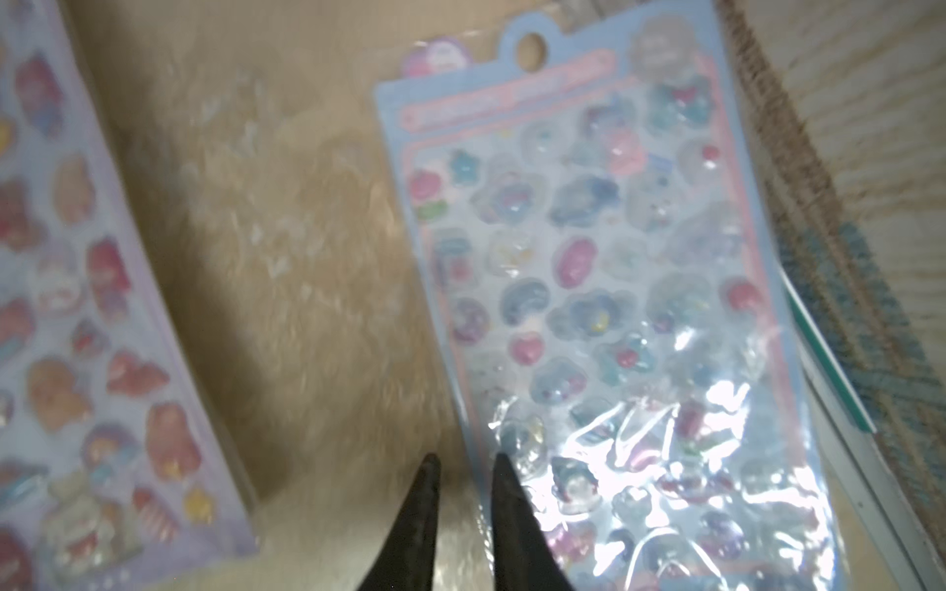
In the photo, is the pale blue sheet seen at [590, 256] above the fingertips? Yes.
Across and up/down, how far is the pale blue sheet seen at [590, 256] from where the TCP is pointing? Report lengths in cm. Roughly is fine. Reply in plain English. The planar move that aligns the end effector with the pale blue sheet seen at [590, 256] is 3 cm to the right and 5 cm up.
